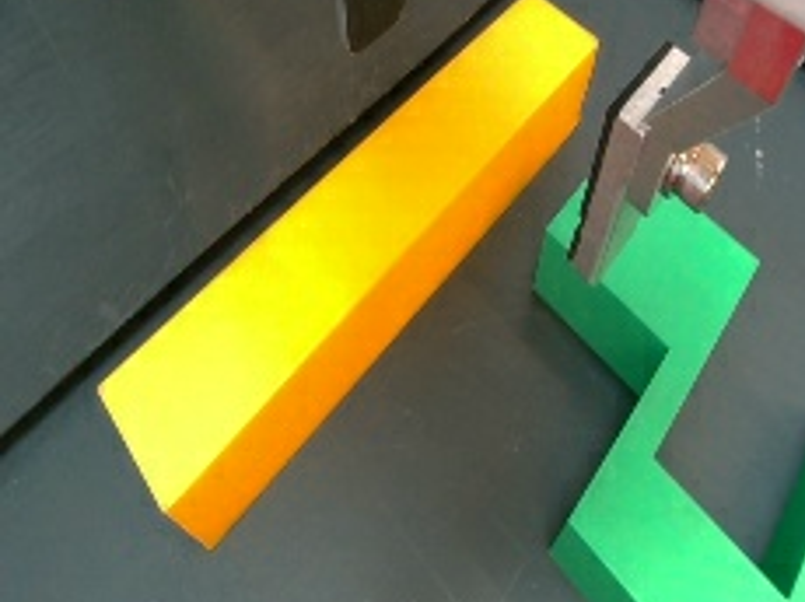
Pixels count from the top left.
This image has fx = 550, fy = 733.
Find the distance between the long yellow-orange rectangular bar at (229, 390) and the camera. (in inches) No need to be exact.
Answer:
About 6 inches from the camera.
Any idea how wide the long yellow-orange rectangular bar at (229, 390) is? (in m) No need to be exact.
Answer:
I'd put it at 0.05 metres.
